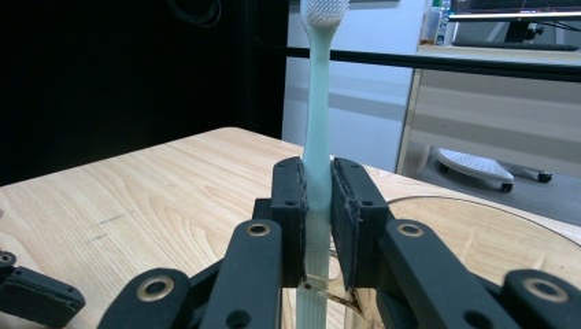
Camera-to-pixel (573, 167) range?
[A] 1.10m
[B] 0.31m
[C] 0.59m
=> [A] 1.10m
Next: pixel (380, 106) or pixel (318, 172), which is closer to the camera?
[A] pixel (318, 172)
[B] pixel (380, 106)
=> [A] pixel (318, 172)
how far is it pixel (137, 108) to pixel (185, 15)
[A] 0.46m
[B] 0.21m
=> [A] 0.46m
How far from the camera would you say pixel (185, 15) is?
[A] 0.84m
[B] 1.29m
=> [B] 1.29m
